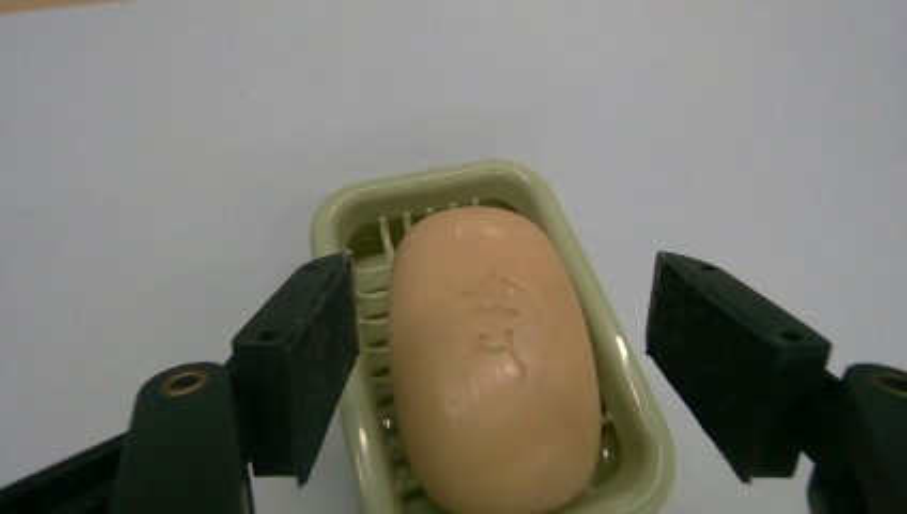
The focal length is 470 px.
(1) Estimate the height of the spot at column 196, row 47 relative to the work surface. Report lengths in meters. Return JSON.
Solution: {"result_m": 0.000}
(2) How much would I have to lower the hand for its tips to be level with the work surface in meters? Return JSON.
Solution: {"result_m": 0.058}
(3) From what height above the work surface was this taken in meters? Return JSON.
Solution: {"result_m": 0.159}
